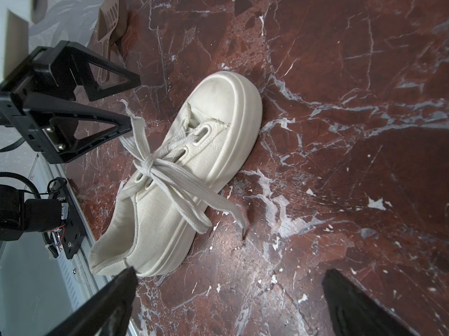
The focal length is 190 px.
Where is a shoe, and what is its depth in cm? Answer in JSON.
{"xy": [180, 176], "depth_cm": 18.3}
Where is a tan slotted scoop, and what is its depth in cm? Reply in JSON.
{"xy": [111, 26], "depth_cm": 42.7}
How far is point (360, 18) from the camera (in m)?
0.177
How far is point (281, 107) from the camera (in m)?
0.206
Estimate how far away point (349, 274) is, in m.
0.157
